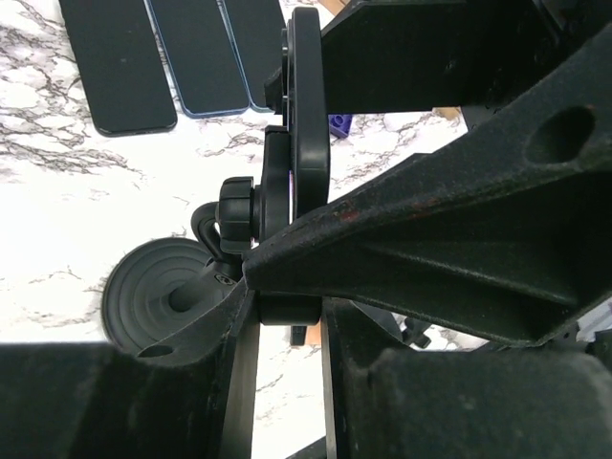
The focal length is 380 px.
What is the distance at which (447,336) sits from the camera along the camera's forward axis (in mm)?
462

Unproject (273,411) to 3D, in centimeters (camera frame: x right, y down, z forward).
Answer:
(-3.3, 16.3, 34.3)

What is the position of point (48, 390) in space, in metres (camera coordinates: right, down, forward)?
(-0.022, 0.013, 0.031)

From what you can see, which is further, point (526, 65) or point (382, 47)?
point (382, 47)

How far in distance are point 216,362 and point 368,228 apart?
4.0 centimetres

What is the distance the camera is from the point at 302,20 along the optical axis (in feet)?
0.334

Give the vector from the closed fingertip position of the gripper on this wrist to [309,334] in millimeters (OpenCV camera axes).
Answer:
(7, 75, 200)

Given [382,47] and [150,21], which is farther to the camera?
[150,21]

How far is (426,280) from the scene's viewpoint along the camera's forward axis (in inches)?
3.81

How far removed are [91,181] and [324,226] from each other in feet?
0.974

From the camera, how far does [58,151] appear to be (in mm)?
304

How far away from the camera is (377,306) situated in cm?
10.2

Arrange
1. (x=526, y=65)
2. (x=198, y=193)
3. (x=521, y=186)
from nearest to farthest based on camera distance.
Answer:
1. (x=521, y=186)
2. (x=526, y=65)
3. (x=198, y=193)

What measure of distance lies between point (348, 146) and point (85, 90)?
275 mm

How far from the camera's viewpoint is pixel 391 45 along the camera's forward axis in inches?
5.05

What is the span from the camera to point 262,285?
10.2 cm

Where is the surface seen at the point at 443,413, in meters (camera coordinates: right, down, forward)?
(0.011, 0.015, 0.030)

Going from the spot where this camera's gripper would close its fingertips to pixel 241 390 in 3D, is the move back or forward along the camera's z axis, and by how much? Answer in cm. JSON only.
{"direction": "back", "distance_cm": 5.8}

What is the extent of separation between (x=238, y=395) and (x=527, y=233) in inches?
2.90

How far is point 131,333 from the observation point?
0.294 metres

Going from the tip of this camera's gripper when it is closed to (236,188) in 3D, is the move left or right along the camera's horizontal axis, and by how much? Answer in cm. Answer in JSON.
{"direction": "left", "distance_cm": 2.1}

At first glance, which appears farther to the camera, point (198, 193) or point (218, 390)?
point (198, 193)

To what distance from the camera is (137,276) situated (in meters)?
0.298

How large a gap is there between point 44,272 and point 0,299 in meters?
0.032

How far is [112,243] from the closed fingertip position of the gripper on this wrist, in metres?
0.224

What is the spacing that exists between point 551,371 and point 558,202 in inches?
1.94

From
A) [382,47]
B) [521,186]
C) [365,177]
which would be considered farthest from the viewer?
[365,177]
